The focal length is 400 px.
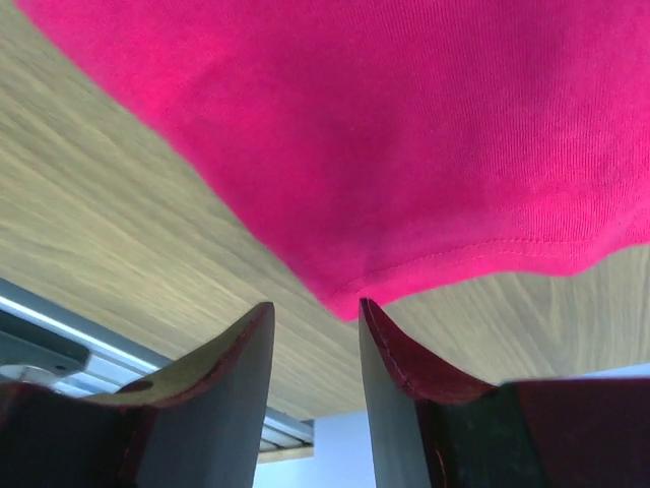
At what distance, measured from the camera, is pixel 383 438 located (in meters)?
0.069

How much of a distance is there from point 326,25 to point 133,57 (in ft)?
0.150

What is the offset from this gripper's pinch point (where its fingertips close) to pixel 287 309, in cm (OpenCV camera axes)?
(-1.3, 1.0, 3.7)

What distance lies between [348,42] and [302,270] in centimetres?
9.0

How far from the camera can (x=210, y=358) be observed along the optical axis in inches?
3.36

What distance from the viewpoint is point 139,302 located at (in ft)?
0.606

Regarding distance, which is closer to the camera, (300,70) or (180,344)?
(300,70)

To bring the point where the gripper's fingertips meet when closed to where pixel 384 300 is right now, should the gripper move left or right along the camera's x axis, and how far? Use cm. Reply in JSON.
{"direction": "right", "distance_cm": 2.9}

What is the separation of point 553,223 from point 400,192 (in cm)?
5.1

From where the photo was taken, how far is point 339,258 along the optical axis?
14.9 centimetres

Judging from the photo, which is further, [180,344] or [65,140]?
[180,344]

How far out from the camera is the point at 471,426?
0.119ft

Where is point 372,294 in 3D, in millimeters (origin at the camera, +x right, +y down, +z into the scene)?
(18, 19, 161)

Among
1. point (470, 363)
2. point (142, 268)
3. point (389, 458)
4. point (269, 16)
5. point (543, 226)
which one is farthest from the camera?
point (470, 363)

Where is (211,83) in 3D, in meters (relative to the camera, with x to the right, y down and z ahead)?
(-0.028, -0.040, 0.099)

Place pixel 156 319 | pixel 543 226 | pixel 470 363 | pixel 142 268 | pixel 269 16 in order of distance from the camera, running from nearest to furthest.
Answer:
1. pixel 269 16
2. pixel 543 226
3. pixel 142 268
4. pixel 156 319
5. pixel 470 363

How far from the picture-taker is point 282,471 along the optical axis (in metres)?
0.364

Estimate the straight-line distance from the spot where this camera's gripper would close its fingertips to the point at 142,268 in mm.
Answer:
72

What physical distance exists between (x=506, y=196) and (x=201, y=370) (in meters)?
0.097

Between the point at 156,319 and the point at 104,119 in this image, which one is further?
the point at 156,319

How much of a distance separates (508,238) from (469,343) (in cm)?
9.3

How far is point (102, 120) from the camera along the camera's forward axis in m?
0.107

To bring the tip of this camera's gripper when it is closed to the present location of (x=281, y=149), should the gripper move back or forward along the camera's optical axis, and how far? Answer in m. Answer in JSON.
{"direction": "back", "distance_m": 0.035}

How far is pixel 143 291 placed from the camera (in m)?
0.176

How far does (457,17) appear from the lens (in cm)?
8.6

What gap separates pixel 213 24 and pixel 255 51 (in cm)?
1.0

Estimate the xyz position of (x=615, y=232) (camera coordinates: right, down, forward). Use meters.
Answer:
(0.098, -0.005, 0.135)
